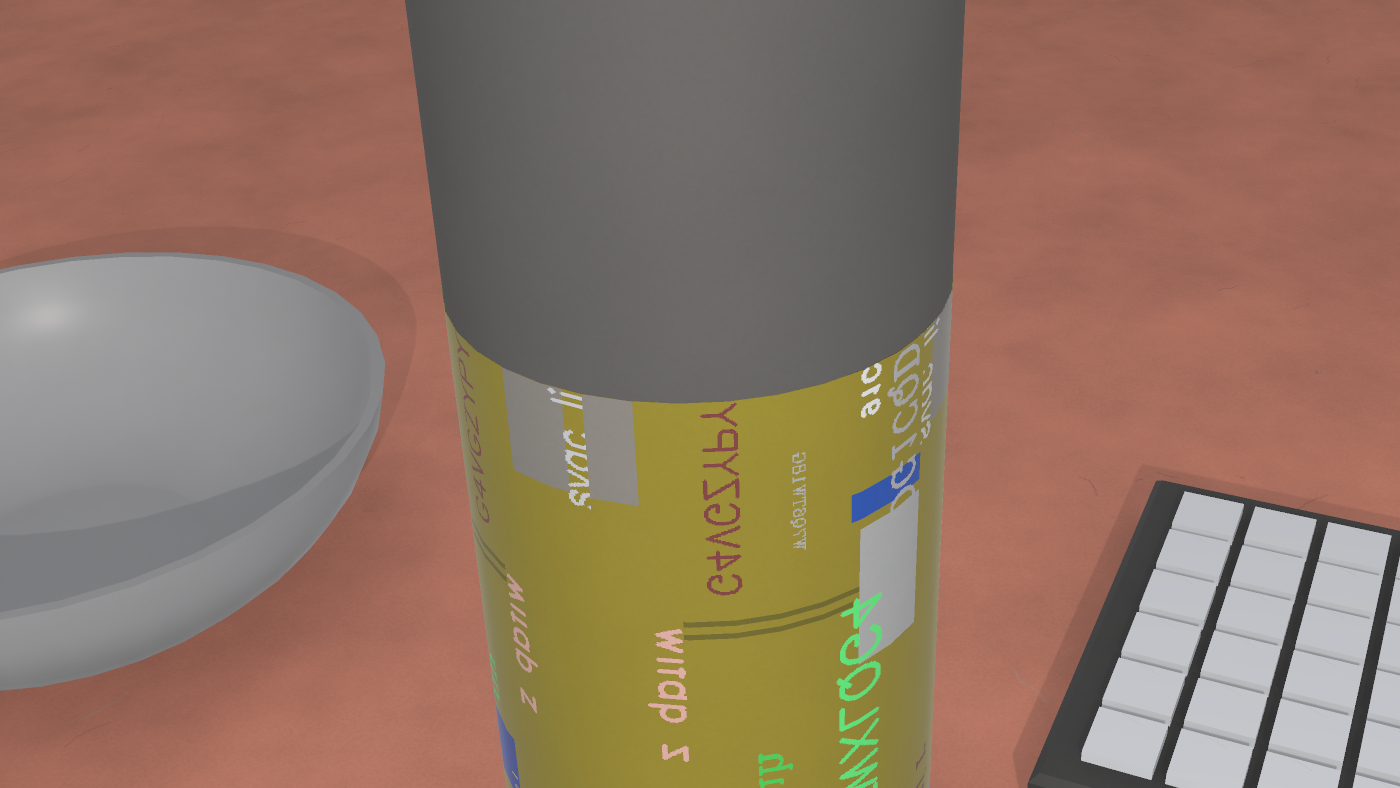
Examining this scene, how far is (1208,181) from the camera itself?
68.3 cm

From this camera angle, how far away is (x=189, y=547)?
49.0 centimetres

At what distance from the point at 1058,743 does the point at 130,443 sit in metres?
0.30

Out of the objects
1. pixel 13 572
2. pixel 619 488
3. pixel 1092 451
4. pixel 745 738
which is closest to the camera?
pixel 619 488

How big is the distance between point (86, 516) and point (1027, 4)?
55.4cm

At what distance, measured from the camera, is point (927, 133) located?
257 mm

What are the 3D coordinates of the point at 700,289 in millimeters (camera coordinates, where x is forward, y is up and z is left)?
(250, 15, 0)

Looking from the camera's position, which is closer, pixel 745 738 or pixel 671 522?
pixel 671 522

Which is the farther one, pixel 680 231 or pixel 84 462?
pixel 84 462

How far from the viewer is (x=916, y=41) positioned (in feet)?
0.81

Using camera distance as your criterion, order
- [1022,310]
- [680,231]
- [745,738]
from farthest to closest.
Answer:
[1022,310] > [745,738] > [680,231]

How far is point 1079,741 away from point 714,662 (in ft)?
0.47

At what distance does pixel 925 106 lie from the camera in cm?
25.4

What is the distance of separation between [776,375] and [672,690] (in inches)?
2.50

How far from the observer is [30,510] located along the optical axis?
0.51 meters

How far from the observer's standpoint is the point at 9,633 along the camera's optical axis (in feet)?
1.27

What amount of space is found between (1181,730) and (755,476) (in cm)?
17.3

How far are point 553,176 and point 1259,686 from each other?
0.24 metres

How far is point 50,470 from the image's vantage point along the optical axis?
524 mm

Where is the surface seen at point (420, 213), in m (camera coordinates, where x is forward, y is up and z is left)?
(0.684, 0.072, 0.111)

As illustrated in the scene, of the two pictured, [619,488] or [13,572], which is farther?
[13,572]

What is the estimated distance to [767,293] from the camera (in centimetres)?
25.2

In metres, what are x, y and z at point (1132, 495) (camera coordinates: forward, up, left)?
(0.502, -0.030, -0.127)
